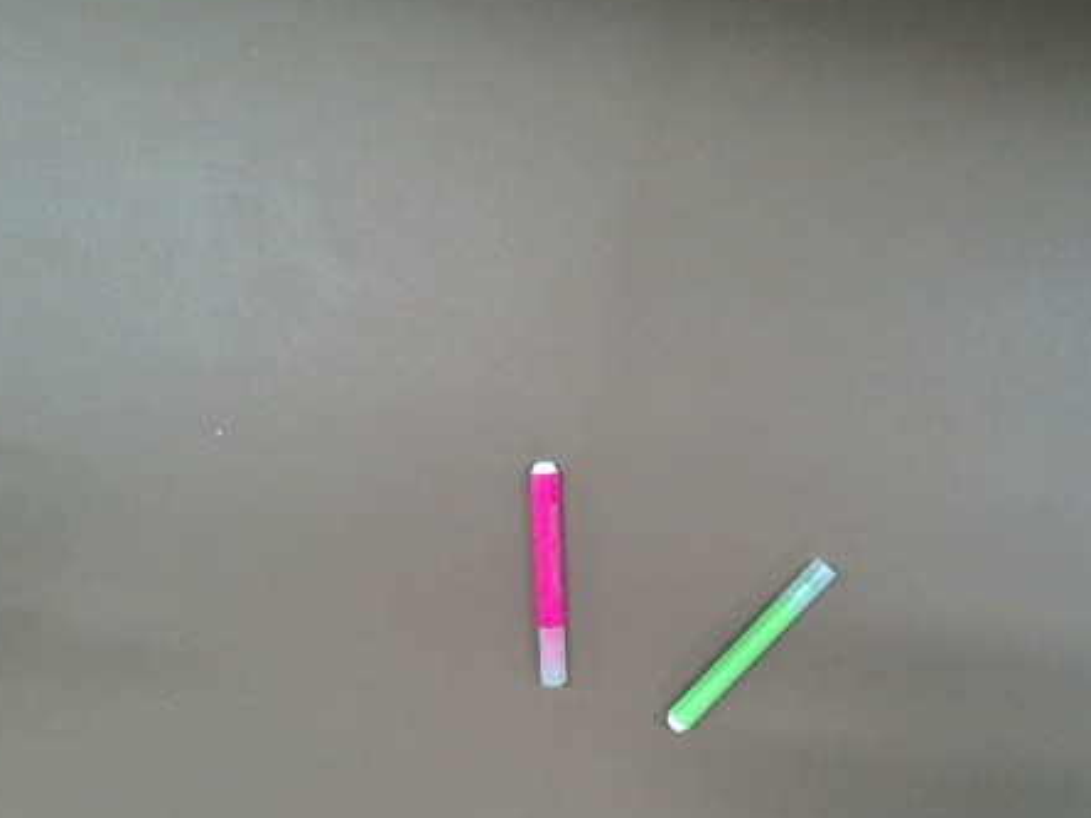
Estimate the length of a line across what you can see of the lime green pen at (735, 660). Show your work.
Physical span ≈ 13.2 cm
Edge pixels: (671, 728), (826, 566)
Span in pixels = √((826 - 671)² + (728 - 566)²) = 224 px
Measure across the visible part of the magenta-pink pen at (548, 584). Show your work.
Physical span ≈ 13.4 cm
Edge pixels: (544, 462), (553, 686)
Span in pixels = √((553 - 544)² + (686 - 462)²) = 224 px
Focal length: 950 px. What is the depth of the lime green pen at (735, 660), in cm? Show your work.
Depth = focal length · physical span / span in pixels = 950 · 13.2 / 224 = 56.0 cm
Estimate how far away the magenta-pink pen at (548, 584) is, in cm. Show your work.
Depth = focal length · physical span / span in pixels = 950 · 13.4 / 224 = 56.8 cm
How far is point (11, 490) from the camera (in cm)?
58.4
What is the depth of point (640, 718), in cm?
57.7
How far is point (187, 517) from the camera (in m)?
0.579
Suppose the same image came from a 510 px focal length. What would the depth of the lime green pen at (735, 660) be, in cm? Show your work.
Depth = focal length · physical span / span in pixels = 510 · 13.2 / 224 = 30.1 cm
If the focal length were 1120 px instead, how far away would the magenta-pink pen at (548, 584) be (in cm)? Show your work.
Depth = focal length · physical span / span in pixels = 1120 · 13.4 / 224 = 67.0 cm
